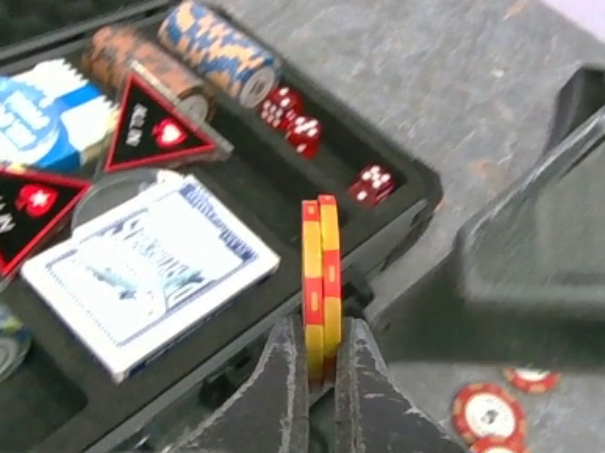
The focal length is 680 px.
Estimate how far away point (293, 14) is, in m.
0.548
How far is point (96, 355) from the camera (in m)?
0.264
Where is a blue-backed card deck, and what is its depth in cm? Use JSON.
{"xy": [152, 264], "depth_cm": 28.9}
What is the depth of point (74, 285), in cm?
27.9
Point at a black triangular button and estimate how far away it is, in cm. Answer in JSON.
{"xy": [19, 199], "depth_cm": 29.3}
